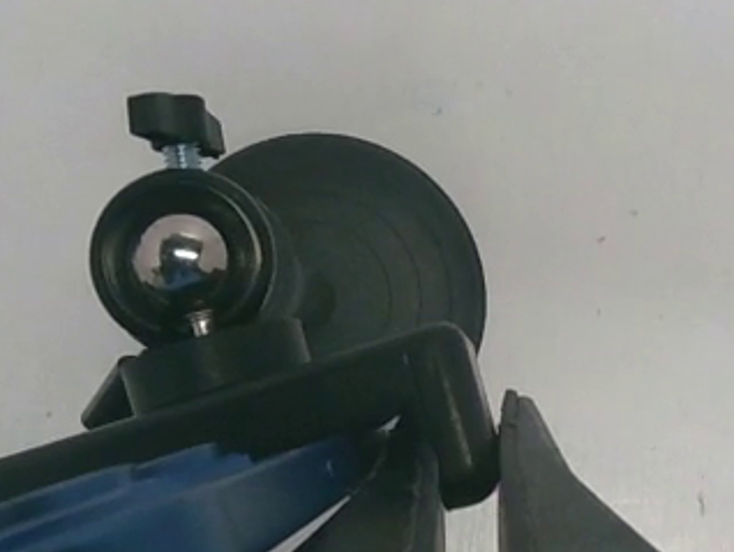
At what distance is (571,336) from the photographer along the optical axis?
324 millimetres

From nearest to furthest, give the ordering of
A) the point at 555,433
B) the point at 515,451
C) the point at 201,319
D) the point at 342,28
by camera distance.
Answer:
the point at 515,451 → the point at 201,319 → the point at 555,433 → the point at 342,28

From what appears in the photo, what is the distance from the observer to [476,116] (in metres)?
0.356

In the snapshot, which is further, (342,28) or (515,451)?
(342,28)

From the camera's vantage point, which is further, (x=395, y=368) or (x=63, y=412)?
(x=63, y=412)

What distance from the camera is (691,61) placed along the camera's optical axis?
36.2 centimetres

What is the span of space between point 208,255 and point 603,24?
0.866 ft

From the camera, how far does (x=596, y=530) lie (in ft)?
0.318

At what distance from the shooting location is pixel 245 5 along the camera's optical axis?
0.377 m

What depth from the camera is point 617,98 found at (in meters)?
0.357

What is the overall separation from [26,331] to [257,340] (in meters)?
0.212

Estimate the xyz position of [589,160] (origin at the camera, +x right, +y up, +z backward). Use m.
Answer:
(0.087, 0.045, -0.348)

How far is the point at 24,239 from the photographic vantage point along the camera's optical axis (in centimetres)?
34.6

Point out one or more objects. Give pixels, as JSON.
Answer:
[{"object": "blue phone", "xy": [118, 511]}]

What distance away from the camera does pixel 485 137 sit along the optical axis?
353 millimetres

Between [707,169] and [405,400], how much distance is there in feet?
0.841

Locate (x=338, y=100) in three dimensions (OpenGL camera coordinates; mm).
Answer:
(-10, 67, -361)

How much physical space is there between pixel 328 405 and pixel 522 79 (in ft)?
0.848
